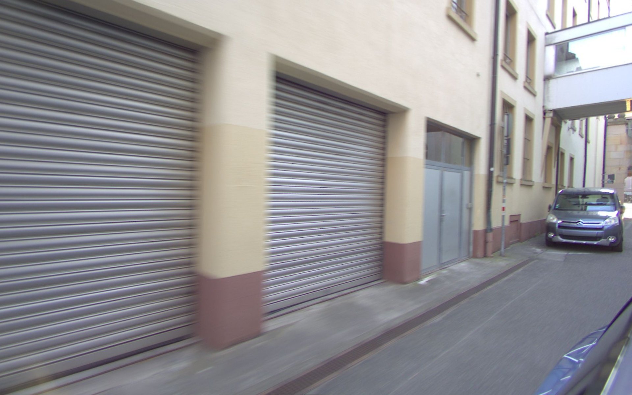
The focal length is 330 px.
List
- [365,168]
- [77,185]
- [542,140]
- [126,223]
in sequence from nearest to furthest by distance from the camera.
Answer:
[77,185]
[126,223]
[365,168]
[542,140]

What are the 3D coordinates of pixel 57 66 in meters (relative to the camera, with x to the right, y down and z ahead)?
(-1.97, -0.95, 2.52)

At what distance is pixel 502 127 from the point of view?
352 inches

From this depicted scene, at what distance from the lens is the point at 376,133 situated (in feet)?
18.5

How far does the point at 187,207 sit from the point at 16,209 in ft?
4.22

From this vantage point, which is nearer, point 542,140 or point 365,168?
point 365,168

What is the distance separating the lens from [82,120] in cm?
264

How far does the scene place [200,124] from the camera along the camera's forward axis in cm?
330

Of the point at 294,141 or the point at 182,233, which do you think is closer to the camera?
the point at 182,233

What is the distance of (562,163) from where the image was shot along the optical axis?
14782mm

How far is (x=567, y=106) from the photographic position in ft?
38.7

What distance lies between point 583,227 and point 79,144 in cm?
1128

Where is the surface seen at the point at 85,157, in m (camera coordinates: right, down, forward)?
(-1.85, -0.29, 2.67)

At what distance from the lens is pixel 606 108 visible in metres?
12.0

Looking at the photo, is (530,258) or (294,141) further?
(530,258)

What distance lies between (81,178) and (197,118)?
1152 mm

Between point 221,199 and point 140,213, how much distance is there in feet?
2.39

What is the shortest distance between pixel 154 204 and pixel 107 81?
1.08 m

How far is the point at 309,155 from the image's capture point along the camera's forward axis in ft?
14.6

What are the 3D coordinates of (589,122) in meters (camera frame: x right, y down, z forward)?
(16.20, -3.97, 19.07)

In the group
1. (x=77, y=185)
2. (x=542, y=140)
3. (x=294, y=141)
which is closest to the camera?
(x=77, y=185)

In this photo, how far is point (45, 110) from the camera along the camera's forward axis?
248 cm

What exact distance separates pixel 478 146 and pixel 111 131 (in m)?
7.68
